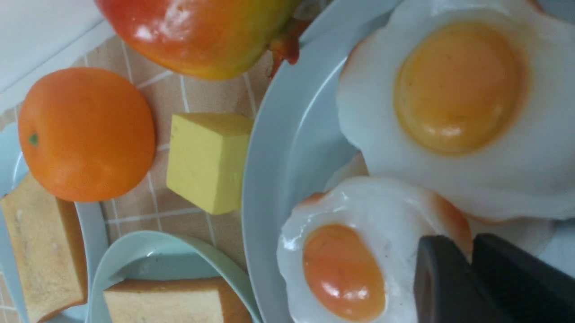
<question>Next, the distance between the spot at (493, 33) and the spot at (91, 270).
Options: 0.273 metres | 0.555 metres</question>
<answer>0.273 metres</answer>
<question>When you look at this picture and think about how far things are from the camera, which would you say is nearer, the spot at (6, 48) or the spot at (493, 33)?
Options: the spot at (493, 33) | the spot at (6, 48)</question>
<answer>the spot at (493, 33)</answer>
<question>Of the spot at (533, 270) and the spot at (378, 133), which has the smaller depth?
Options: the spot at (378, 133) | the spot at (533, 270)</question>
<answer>the spot at (533, 270)</answer>
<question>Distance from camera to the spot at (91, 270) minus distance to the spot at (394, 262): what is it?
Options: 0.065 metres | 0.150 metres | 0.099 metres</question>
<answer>0.150 metres</answer>
